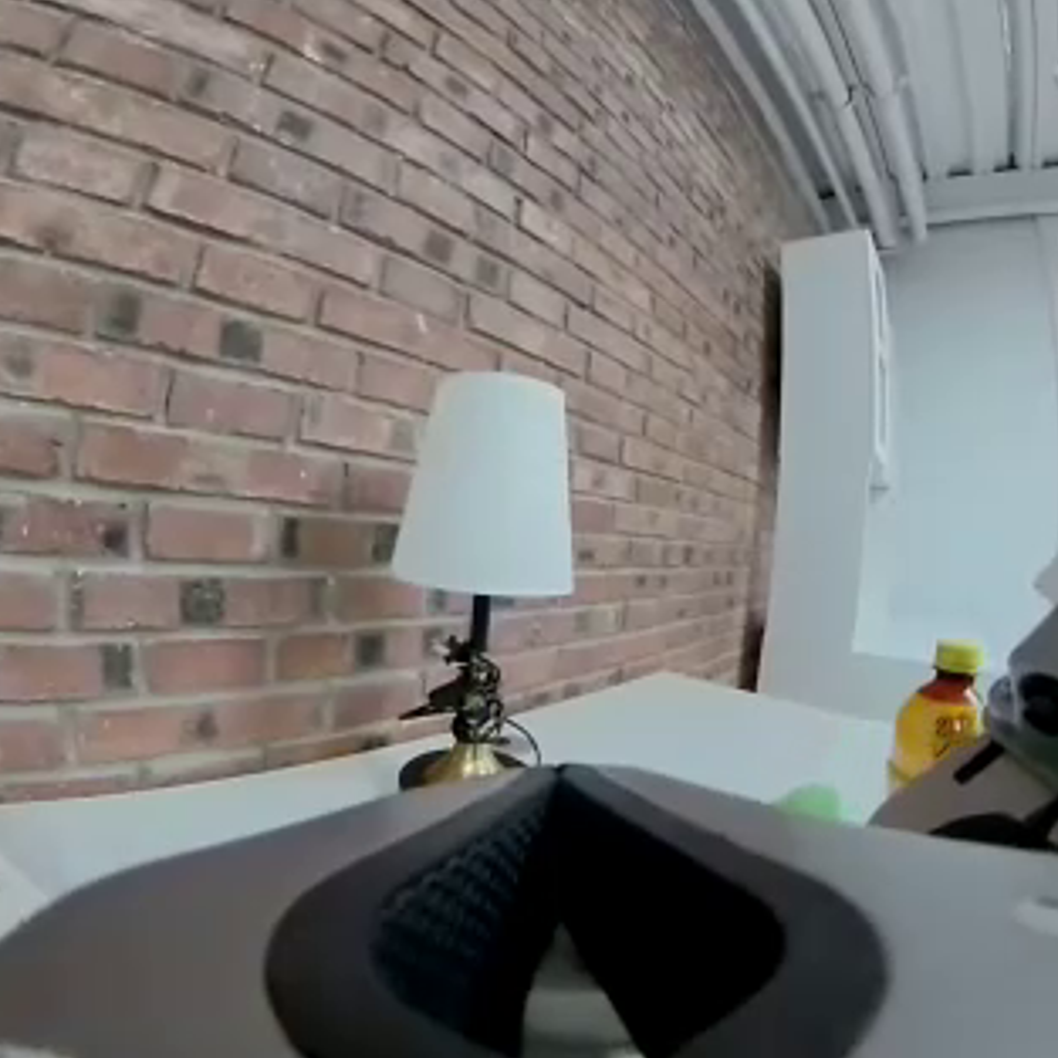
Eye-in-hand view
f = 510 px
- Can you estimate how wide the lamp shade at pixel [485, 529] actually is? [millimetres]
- 122 mm or so.
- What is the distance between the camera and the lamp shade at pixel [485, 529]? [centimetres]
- Depth: 38.2 cm.
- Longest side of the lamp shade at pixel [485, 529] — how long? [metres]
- Roughly 0.174 m.
